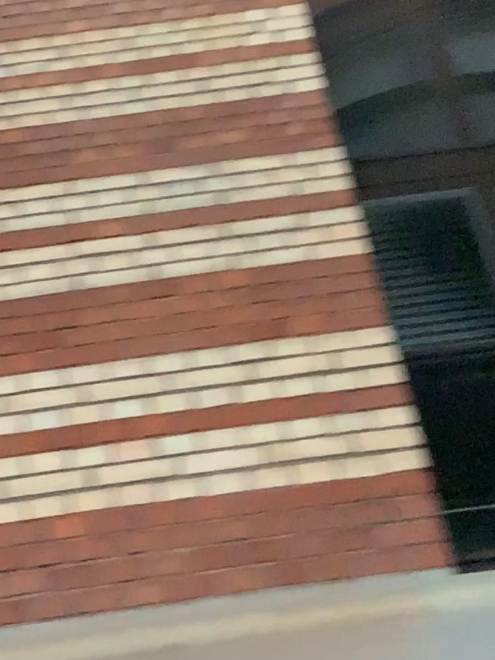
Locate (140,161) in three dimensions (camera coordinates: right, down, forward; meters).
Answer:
(-0.38, -0.60, 4.06)

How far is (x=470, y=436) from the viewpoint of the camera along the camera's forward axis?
3.77 m

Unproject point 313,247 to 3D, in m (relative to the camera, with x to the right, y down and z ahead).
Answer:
(0.22, -0.28, 3.84)

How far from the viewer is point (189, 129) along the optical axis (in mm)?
4153

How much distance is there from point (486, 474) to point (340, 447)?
534 millimetres

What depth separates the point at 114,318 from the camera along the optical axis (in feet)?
12.1

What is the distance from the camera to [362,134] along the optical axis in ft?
14.5

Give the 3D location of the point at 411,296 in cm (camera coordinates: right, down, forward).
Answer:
(58, -12, 412)

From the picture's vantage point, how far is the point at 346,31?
4.71 metres

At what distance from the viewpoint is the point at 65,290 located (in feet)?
12.3

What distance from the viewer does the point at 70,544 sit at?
3251 millimetres

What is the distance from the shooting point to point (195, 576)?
3.20 metres

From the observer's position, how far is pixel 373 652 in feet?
9.79
